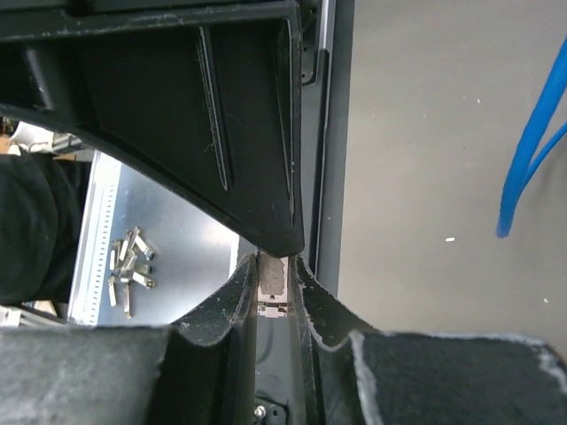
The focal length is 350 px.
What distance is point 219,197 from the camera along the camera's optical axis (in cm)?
11.1

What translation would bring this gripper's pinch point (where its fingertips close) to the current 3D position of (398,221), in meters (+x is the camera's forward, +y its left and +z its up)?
(0.223, -0.127, 0.013)

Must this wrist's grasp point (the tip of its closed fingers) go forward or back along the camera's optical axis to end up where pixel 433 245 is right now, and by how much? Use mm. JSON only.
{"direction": "forward", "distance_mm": 198}

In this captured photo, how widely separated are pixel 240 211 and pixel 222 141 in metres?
0.024

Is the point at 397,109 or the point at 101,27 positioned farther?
the point at 397,109

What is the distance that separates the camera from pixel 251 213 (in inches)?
4.58

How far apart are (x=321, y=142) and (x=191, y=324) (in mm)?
391

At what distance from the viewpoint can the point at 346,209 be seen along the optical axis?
0.411 metres

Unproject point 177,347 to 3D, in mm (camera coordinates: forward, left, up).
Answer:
(37, 11, -14)

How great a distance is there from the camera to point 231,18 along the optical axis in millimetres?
83

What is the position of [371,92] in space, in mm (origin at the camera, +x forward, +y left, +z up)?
(415, -106, 148)

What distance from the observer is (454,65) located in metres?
0.361

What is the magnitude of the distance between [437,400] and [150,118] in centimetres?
9.3

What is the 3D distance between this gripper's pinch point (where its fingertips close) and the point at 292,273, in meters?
0.023

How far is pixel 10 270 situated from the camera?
0.787 meters

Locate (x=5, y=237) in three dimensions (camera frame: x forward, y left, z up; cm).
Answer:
(77.3, 62.6, -5.0)

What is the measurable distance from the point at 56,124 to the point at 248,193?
55 millimetres

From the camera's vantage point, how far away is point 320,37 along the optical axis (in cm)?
46.0

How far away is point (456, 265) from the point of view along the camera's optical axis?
0.332m

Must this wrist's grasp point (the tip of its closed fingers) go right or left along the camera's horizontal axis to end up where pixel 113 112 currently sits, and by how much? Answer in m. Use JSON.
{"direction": "left", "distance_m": 0.041}

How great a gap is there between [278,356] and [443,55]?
394 mm

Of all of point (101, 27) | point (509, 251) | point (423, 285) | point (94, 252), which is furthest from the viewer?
point (94, 252)

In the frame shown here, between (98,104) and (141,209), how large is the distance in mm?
608

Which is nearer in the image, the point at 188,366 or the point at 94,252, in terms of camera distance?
the point at 188,366

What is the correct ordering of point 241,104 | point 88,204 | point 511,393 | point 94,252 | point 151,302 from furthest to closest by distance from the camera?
point 88,204
point 94,252
point 151,302
point 241,104
point 511,393

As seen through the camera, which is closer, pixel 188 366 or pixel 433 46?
pixel 188 366

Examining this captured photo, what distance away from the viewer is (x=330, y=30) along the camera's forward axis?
461mm
